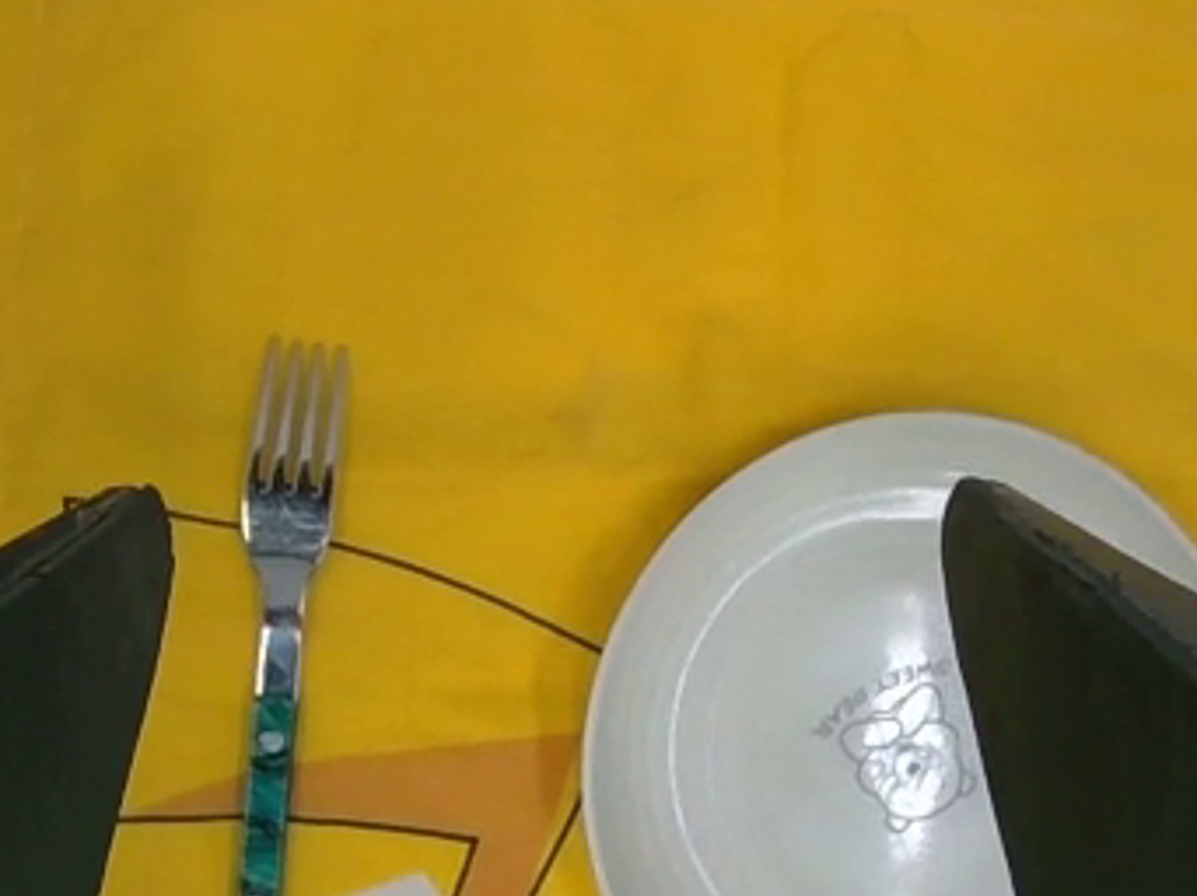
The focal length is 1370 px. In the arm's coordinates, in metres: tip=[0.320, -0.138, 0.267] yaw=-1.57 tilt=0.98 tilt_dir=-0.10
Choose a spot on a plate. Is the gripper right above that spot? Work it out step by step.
Plate: pixel (799, 869)
Going straight down, the gripper lands at: (443, 497)
Gap right in the picture ≈ 0.103 m
Gap up in the picture ≈ -0.108 m
Picture right, in the arm's axes = (cos(yaw), sin(yaw)) = (cos(-1.57), sin(-1.57)) = (0.001, -1.000)
Picture up, in the arm's axes = (-sin(yaw), cos(yaw)) = (1.000, 0.001)
Move = gap right × picture right + gap up × picture up = 0.103 × (0.001, -1.000) + (-0.108) × (1.000, 0.001) = (-0.108, -0.103) m
Goal = tip + move = (0.320, -0.138) + (-0.108, -0.103) = (0.212, -0.241) m
Length of the move = √((-0.108)² + (-0.103)²) = 0.149 m
Lined up (within 0.02 m)? 0.149 ≥ 0.02, so no
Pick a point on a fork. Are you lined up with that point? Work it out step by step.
Fork: pixel (302, 379)
Going straight down, the gripper lands at: (443, 497)
Gap right in the picture ≈ -0.041 m
Gap up in the picture ≈ 0.034 m
Picture right, in the arm's axes = (cos(yaw), sin(yaw)) = (cos(-1.57), sin(-1.57)) = (0.001, -1.000)
Picture up, in the arm's axes = (-sin(yaw), cos(yaw)) = (1.000, 0.001)
Move = gap right × picture right + gap up × picture up = -0.041 × (0.001, -1.000) + 0.034 × (1.000, 0.001) = (0.034, 0.041) m
Goal = tip + move = (0.320, -0.138) + (0.034, 0.041) = (0.354, -0.097) m
Length of the move = √(0.034² + 0.041²) = 0.053 m
Lined up (within 0.02 m)? 0.053 ≥ 0.02, so no
